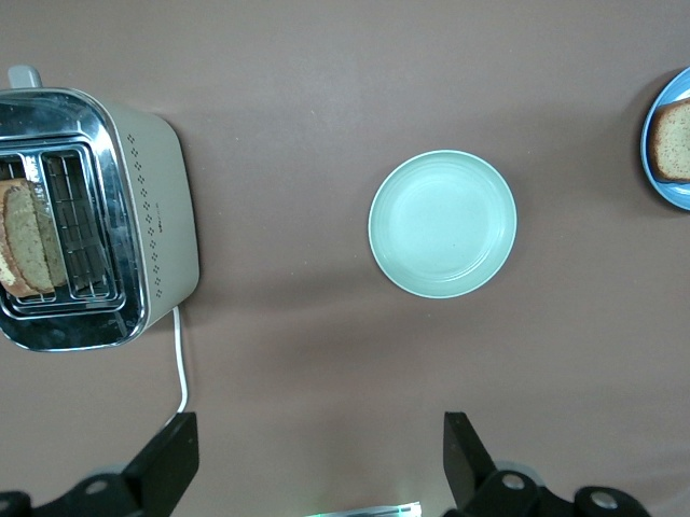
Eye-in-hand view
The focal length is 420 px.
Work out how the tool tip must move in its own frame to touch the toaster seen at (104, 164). 21.4 cm to the left, then 13.4 cm up, then 22.7 cm forward
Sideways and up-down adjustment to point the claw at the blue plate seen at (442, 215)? 13.8 cm to the right, then 9.1 cm up
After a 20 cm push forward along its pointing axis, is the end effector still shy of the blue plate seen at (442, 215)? Yes
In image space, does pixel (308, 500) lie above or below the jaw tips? Below
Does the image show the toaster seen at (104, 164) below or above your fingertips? Above
